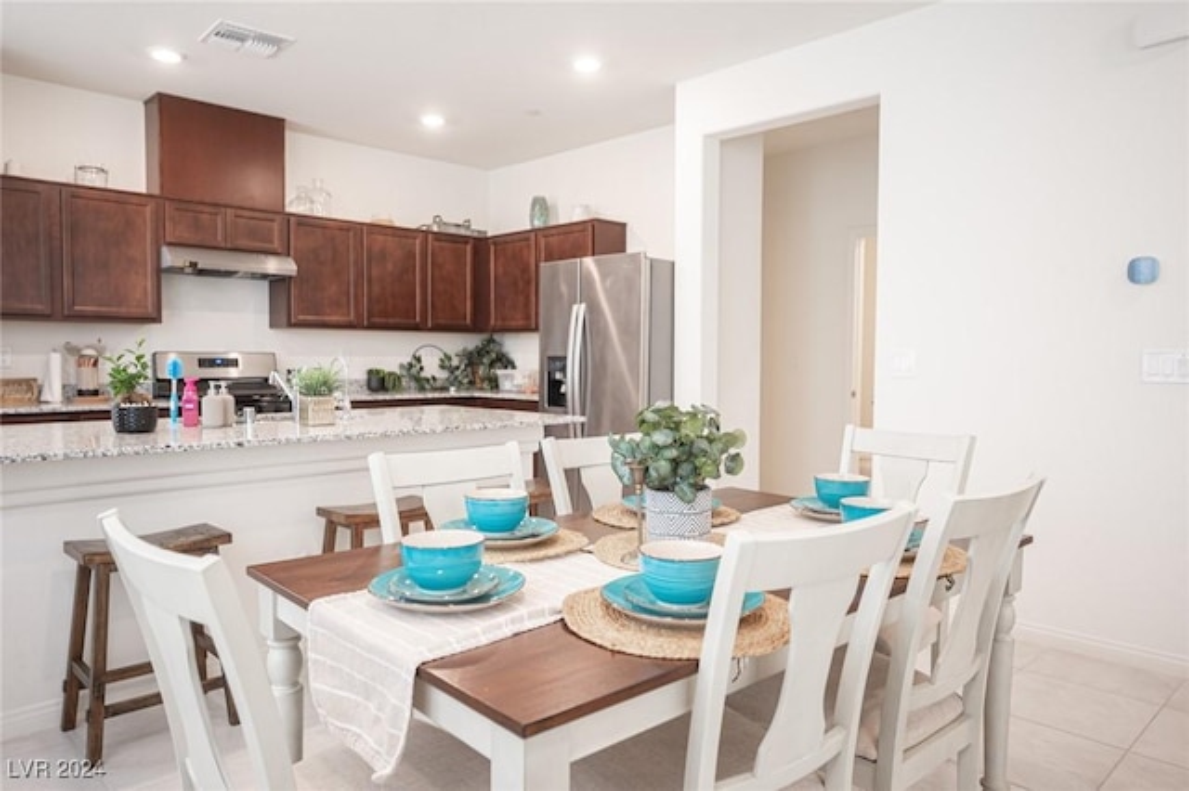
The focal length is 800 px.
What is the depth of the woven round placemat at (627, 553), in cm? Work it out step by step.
Edges: (590, 545), (722, 545)
Real span ≈ 29.4 cm
Span in pixels = 722 - 590 = 132 px
Depth = focal length * real span / span in pixels = 800 * 29.4 / 132 = 178.2 cm
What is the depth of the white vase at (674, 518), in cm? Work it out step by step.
Edges: (644, 515), (712, 515)
Real span ≈ 14.9 cm
Span in pixels = 712 - 644 = 68 px
Depth = focal length * real span / span in pixels = 800 * 14.9 / 68 = 175.3 cm
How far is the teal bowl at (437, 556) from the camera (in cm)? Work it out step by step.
Edges: (401, 560), (482, 560)
Real span ≈ 13.9 cm
Span in pixels = 482 - 401 = 81 px
Depth = focal length * real span / span in pixels = 800 * 13.9 / 81 = 137.3 cm
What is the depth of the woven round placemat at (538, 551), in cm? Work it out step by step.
Edges: (484, 559), (588, 538)
Real span ≈ 23.2 cm
Span in pixels = sqrt((588 - 484)^2 + (559 - 538)^2) = 106 px
Depth = focal length * real span / span in pixels = 800 * 23.2 / 106 = 175.1 cm
